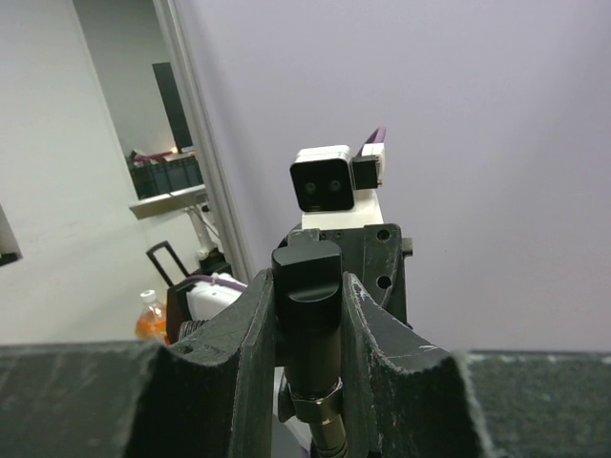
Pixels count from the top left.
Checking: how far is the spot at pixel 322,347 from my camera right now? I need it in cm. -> about 13.8 centimetres
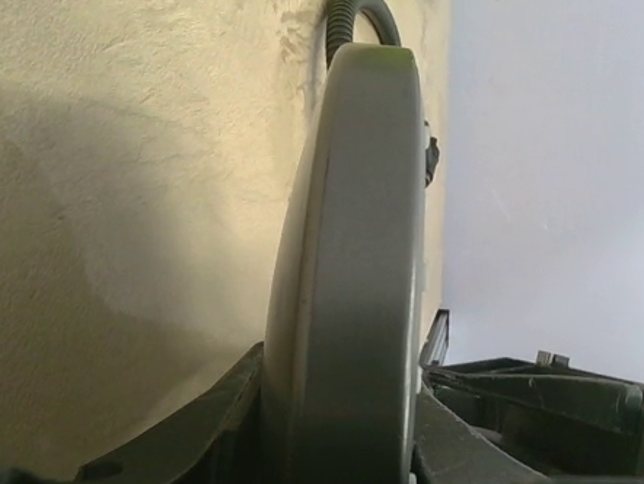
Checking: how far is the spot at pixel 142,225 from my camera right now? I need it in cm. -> about 15.8 centimetres
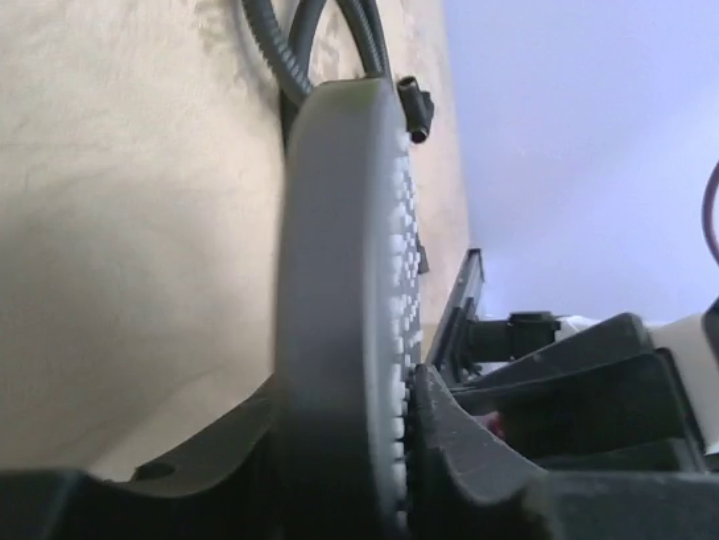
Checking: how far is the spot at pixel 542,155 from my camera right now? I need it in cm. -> about 90.6 centimetres
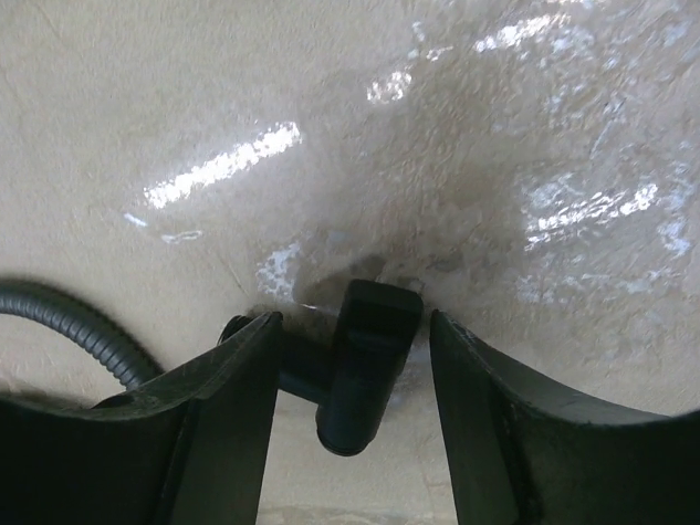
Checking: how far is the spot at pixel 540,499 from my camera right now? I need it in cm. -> about 6.2 centimetres
